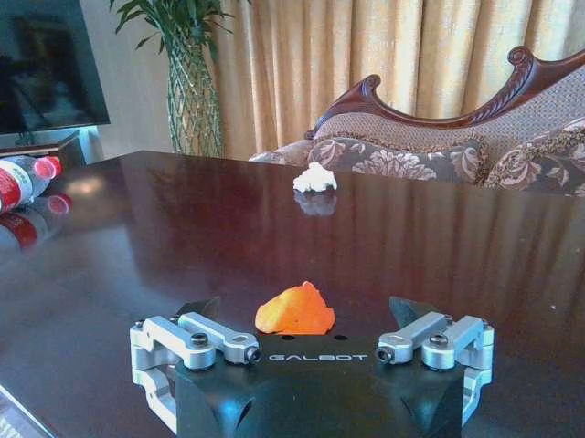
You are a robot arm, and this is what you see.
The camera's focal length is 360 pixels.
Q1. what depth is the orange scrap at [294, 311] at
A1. approximately 215 mm

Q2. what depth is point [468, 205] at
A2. approximately 384 mm

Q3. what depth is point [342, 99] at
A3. approximately 1705 mm

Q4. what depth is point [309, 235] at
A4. approximately 347 mm

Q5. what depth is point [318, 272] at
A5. approximately 289 mm

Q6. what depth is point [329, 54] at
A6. approximately 2197 mm

